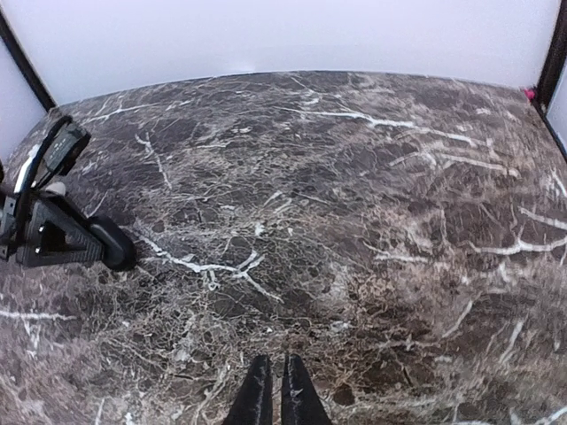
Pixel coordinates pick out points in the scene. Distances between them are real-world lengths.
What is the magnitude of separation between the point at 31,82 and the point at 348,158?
86.6cm

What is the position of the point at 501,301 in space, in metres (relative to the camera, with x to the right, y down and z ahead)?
(0.195, 0.076, 0.204)

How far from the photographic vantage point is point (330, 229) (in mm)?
281

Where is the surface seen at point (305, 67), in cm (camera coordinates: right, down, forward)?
(5.4, -26.3, 50.6)

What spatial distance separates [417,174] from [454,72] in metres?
0.29

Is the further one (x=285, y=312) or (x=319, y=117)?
(x=319, y=117)

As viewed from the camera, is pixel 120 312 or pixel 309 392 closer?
pixel 309 392

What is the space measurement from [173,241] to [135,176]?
0.14 meters

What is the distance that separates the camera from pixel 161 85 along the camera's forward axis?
548mm

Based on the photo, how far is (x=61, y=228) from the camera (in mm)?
237

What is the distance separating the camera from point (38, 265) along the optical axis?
0.23 meters

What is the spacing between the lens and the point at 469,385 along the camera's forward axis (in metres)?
0.17

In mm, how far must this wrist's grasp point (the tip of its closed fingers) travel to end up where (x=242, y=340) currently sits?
148

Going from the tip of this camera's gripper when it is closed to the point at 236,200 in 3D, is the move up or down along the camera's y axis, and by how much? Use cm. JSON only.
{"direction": "up", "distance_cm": 6.5}

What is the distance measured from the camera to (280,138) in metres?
0.37

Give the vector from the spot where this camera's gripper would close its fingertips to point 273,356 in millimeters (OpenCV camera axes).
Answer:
(-2, 59, 125)

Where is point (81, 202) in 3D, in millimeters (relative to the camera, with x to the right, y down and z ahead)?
(-274, -16, 371)

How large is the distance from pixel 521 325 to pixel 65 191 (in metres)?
0.58

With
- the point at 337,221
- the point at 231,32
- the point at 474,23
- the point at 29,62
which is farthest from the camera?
the point at 29,62

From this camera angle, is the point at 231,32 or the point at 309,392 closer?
the point at 309,392

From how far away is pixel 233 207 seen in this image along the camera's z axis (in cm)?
31.7

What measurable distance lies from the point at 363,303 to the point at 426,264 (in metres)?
0.07

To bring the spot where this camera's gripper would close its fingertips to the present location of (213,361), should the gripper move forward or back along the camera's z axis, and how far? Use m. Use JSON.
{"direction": "forward", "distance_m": 0.128}

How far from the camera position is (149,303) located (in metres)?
0.26

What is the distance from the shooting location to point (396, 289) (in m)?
0.23

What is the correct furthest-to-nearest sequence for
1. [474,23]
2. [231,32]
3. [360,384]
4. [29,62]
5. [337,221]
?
[29,62] → [231,32] → [474,23] → [337,221] → [360,384]

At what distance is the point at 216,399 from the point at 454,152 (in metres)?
0.35
